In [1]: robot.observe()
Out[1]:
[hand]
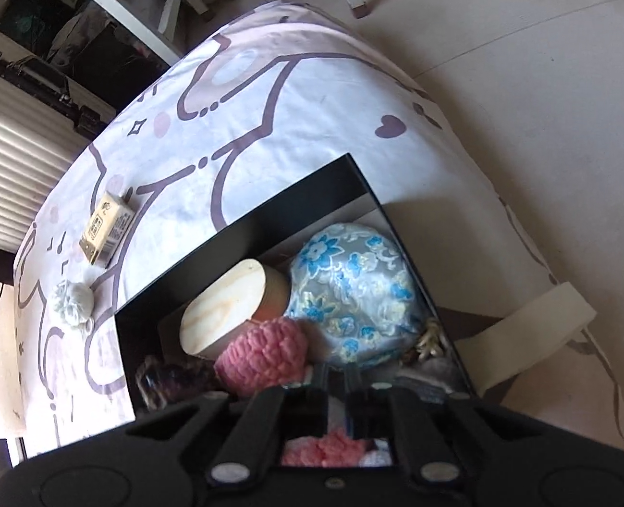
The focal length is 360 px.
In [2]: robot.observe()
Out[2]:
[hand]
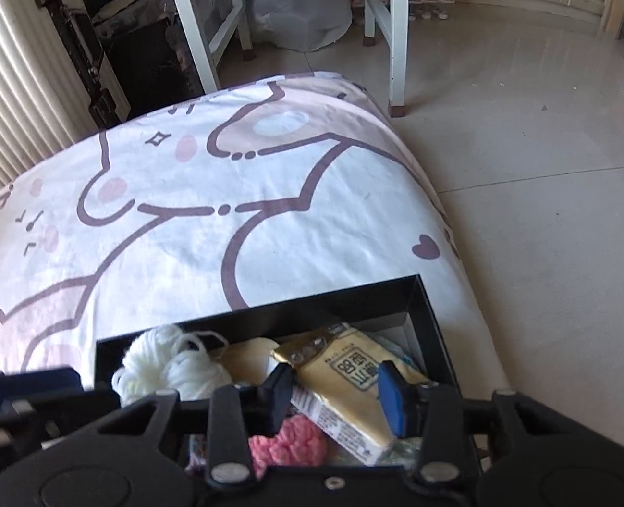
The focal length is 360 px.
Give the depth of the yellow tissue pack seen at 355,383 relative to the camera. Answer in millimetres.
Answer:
Approx. 165 millimetres
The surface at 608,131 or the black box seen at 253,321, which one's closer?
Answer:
The black box seen at 253,321
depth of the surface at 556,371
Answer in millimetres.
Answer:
Approx. 355 millimetres
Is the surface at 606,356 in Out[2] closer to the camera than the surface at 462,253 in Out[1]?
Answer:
No
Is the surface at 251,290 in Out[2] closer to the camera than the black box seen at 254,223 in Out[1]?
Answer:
No
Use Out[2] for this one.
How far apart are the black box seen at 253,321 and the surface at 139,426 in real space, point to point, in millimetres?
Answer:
Approx. 131 millimetres
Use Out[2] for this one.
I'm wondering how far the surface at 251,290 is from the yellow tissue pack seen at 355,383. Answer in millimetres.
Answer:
Approx. 131 millimetres
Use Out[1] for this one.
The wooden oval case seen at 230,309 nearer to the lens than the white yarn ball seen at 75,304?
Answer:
Yes
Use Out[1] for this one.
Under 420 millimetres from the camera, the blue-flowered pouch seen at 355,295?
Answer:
Yes
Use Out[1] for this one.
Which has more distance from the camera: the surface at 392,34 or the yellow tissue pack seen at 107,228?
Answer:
The surface at 392,34
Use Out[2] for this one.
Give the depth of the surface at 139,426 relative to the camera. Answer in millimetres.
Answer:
Approx. 70 millimetres
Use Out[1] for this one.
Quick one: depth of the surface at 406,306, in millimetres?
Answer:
Approx. 180 millimetres
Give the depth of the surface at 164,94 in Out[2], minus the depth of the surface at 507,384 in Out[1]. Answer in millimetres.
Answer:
505 millimetres
